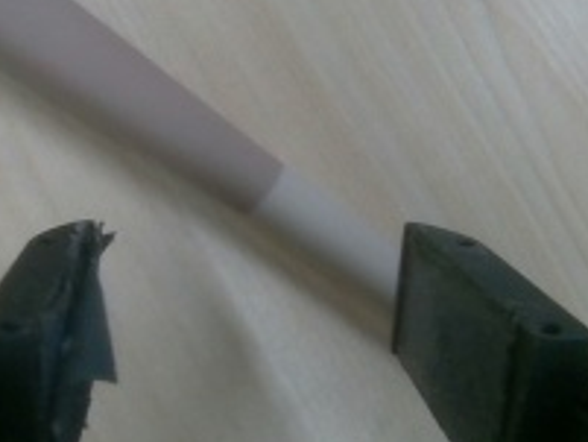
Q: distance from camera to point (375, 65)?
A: 0.186 m
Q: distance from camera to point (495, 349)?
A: 0.079 m
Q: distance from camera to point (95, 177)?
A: 0.150 m
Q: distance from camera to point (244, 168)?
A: 0.155 m
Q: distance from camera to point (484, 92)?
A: 0.196 m
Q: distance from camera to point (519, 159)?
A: 0.194 m
